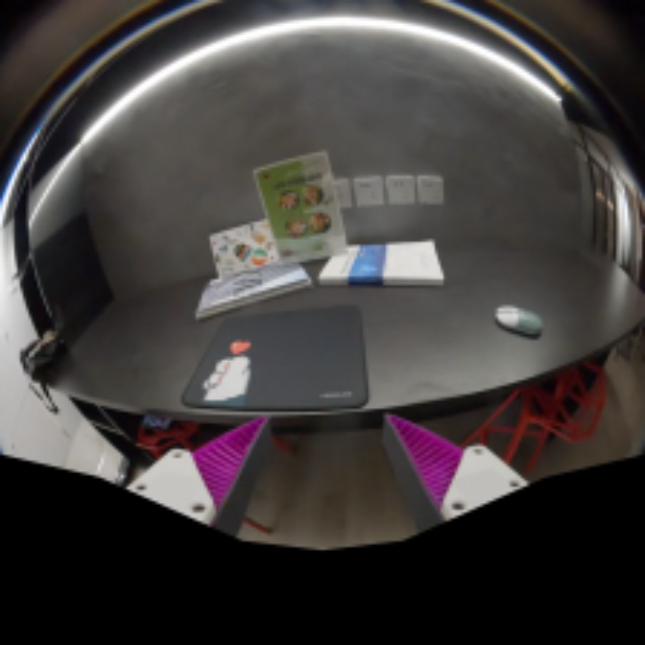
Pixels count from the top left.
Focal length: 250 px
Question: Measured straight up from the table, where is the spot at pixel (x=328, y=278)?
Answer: 20 millimeters

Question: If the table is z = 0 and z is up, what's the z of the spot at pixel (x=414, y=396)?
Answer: 0 millimeters

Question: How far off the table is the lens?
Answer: 268 millimeters

